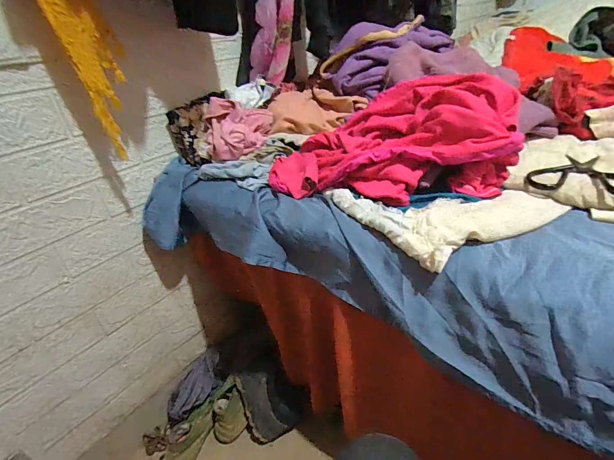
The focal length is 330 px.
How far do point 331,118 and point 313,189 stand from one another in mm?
276

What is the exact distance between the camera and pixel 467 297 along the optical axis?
0.381 m

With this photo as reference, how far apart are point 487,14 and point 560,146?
2.044 meters

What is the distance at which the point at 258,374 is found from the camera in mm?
863

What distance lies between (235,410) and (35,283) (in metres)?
0.536

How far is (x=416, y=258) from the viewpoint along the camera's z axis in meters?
0.402

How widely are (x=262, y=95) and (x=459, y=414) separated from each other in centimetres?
74.9

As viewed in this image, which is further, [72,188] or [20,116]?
[72,188]

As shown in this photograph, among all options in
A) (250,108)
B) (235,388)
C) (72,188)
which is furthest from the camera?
(235,388)

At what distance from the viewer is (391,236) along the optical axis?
0.428m

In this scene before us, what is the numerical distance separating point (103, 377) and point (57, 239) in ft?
1.080

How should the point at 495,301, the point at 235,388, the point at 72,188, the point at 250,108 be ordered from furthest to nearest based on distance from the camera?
the point at 235,388
the point at 250,108
the point at 72,188
the point at 495,301

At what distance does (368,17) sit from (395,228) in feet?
2.461

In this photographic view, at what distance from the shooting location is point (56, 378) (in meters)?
0.629

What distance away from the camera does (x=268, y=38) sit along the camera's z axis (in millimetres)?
730

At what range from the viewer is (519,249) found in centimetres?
38.8

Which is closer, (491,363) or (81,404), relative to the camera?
(491,363)

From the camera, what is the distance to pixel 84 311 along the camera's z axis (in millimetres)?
637

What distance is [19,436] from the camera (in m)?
0.612

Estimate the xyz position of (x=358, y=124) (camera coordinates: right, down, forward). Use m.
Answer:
(0.095, -0.196, 0.614)

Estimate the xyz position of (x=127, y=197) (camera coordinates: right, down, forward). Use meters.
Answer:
(-0.354, -0.064, 0.649)

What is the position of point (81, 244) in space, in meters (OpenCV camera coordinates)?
(-0.413, 0.026, 0.604)

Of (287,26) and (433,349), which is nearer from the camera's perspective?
(433,349)
